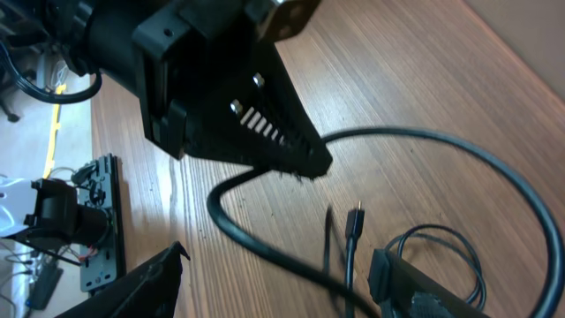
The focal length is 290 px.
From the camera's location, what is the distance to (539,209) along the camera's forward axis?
376 mm

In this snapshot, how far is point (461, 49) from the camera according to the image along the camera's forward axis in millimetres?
490

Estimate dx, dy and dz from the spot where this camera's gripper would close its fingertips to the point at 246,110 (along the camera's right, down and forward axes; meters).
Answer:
(-0.017, -0.060, 0.055)

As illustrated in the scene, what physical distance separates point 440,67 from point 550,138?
0.187m

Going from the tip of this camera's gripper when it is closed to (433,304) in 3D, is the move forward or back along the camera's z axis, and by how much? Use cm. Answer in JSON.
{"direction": "back", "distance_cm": 3.3}

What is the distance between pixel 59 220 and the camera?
391 millimetres

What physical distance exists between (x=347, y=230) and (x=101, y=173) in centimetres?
46.1

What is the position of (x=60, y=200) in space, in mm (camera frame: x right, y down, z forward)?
(-309, 60, 399)

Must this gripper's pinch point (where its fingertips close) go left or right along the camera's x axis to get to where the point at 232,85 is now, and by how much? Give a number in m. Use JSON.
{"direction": "left", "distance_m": 0.023}

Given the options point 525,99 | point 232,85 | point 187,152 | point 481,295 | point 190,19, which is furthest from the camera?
point 525,99

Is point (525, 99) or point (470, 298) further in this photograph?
point (525, 99)

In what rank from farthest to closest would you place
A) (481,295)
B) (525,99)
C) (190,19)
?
(525,99) → (481,295) → (190,19)

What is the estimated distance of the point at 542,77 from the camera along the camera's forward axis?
0.438 m

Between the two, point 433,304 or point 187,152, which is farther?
point 187,152

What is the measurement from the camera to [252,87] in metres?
0.149

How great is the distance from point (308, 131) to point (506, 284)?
37.2 cm

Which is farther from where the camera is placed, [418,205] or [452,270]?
[418,205]

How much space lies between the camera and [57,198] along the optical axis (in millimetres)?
398

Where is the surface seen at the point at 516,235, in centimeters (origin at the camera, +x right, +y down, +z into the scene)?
(31.1, 10.1, 37.1)

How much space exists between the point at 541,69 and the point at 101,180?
764 mm

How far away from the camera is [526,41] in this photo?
0.442 metres

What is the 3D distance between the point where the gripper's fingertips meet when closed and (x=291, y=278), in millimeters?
351

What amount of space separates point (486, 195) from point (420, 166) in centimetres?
9.3

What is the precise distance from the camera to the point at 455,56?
48.8cm

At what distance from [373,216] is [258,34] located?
1.145 feet

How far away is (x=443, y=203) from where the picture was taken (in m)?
0.406

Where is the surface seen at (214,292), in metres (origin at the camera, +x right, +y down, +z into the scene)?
(-0.100, 0.205, 0.434)
